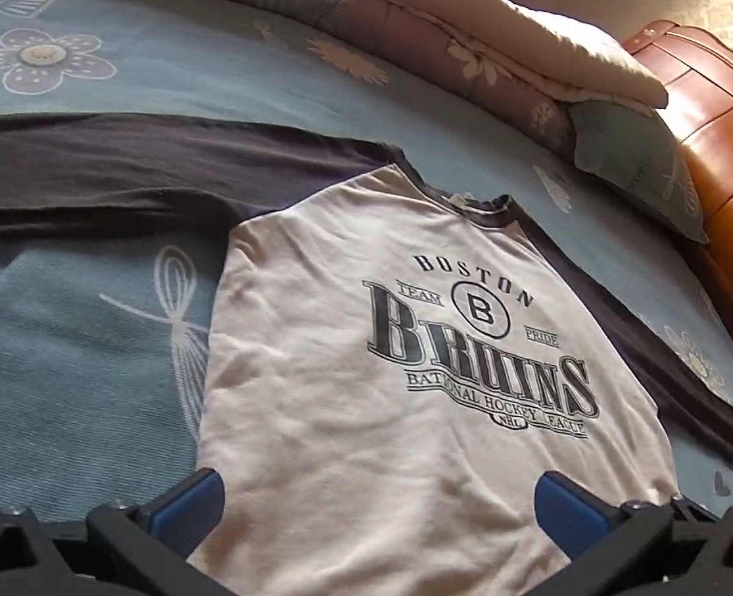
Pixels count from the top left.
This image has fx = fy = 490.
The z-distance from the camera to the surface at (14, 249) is 231mm.
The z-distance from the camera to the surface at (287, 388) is 261mm.
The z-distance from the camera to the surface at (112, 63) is 423mm.
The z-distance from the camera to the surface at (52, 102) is 339mm.
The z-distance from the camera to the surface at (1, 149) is 272mm.
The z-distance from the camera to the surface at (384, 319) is 340mm.
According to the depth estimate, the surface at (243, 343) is 260mm from the camera.
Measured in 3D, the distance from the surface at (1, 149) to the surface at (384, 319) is 314mm.
